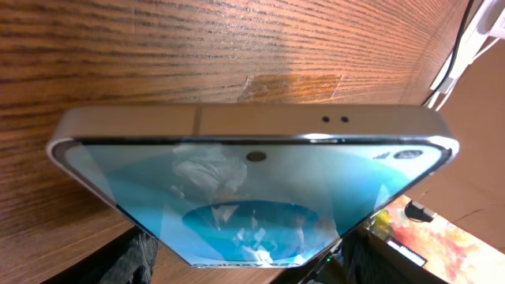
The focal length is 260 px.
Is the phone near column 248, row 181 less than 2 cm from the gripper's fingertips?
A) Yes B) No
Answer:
B) No
